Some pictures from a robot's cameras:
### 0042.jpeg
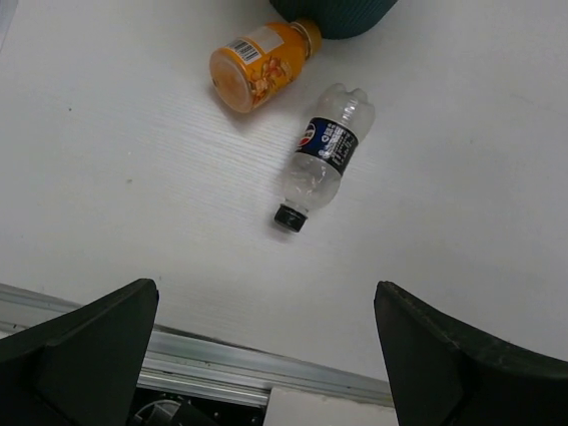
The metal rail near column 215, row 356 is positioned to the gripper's left.
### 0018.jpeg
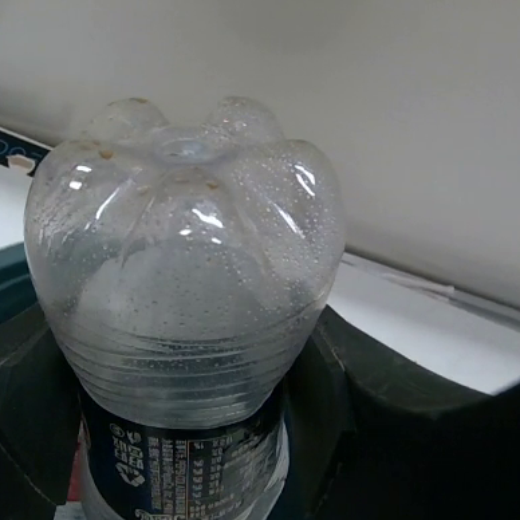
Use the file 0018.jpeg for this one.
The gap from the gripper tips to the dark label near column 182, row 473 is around 5.4 cm.
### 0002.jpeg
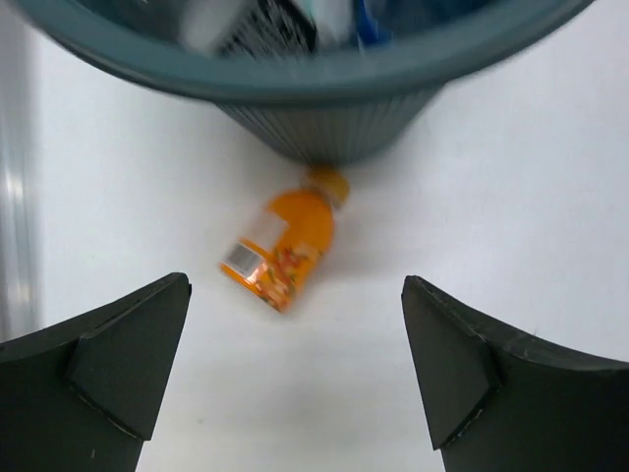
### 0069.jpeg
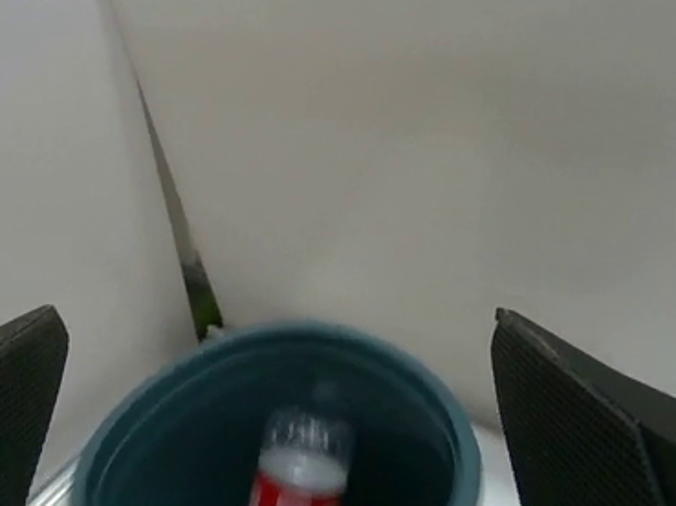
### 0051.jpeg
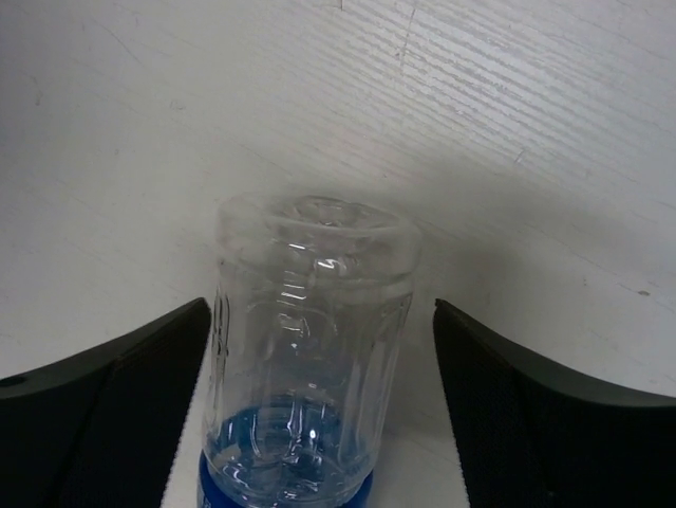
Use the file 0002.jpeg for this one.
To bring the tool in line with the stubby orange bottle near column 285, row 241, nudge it left.
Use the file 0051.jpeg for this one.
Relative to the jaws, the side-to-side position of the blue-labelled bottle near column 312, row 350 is 0.3 cm left.
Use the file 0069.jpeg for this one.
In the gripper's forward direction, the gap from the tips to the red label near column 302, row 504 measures 8.1 cm.
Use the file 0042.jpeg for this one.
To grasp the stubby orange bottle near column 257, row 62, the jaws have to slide left.
